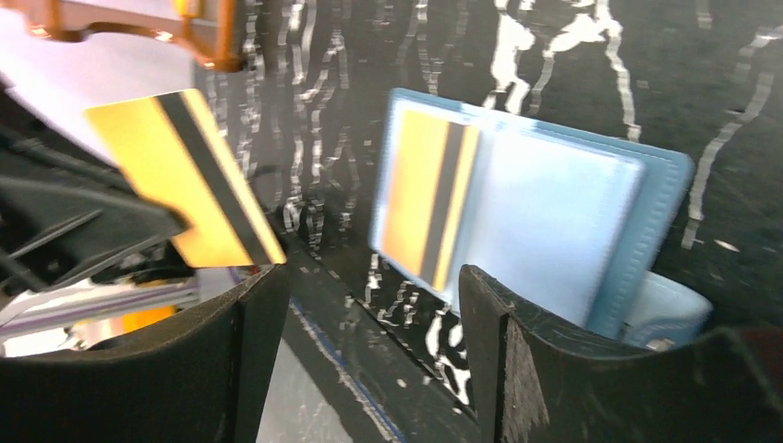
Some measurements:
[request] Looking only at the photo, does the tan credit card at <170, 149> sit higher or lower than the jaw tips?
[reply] higher
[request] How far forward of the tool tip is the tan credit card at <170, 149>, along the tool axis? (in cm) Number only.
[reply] 4.1
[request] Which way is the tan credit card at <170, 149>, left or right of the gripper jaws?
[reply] left
